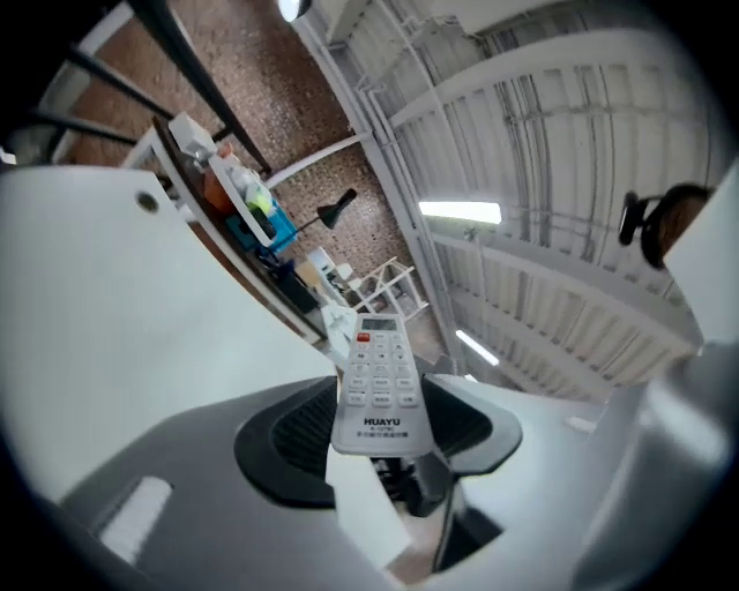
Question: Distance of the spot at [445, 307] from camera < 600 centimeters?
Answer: yes

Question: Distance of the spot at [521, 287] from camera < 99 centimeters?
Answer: no

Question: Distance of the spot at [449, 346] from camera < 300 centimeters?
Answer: no

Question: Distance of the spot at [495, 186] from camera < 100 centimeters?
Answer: no

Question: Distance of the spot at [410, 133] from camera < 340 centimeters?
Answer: yes

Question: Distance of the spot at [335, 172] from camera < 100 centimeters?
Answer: no

